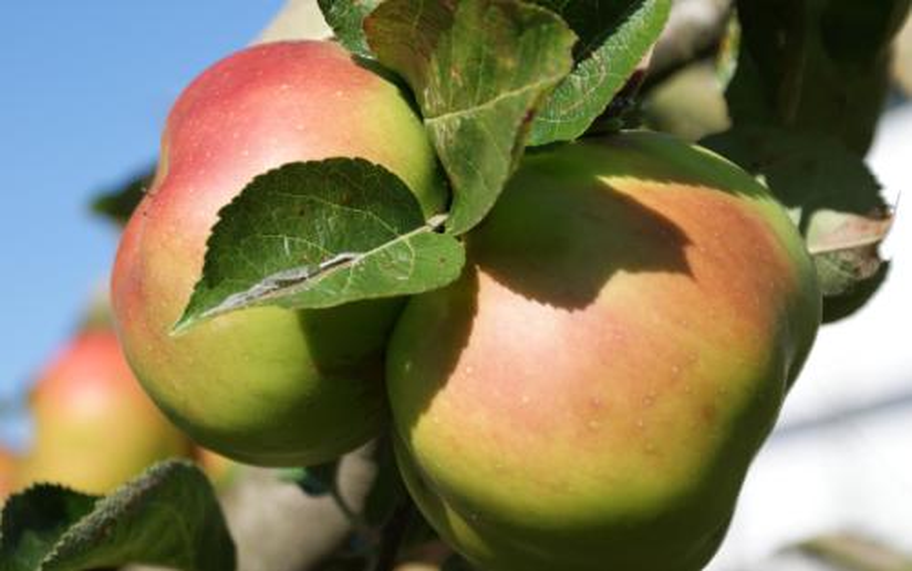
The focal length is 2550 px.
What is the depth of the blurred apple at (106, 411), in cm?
85.7
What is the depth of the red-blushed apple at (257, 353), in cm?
42.7
